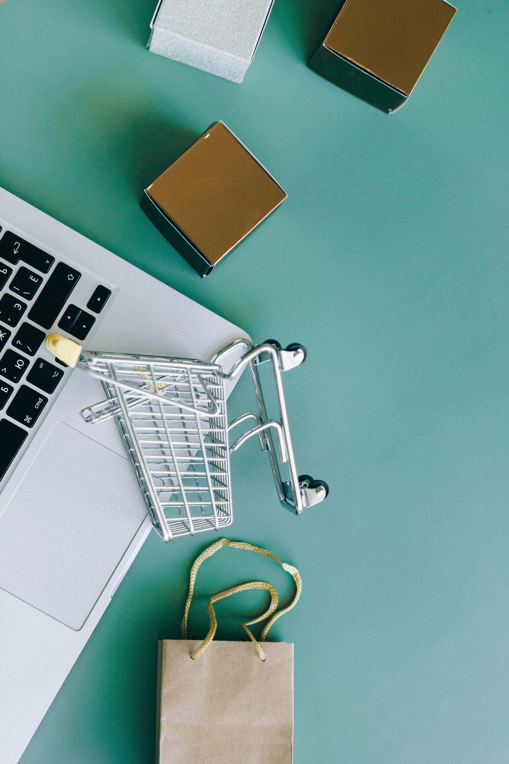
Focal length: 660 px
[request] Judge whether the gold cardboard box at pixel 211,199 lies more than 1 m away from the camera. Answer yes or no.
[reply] no
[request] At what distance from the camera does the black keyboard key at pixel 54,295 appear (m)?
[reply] 0.401
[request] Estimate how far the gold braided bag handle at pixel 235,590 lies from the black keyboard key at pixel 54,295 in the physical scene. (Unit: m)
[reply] 0.230
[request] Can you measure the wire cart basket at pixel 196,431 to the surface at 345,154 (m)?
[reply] 0.228
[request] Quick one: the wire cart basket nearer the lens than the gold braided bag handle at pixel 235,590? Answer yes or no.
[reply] yes
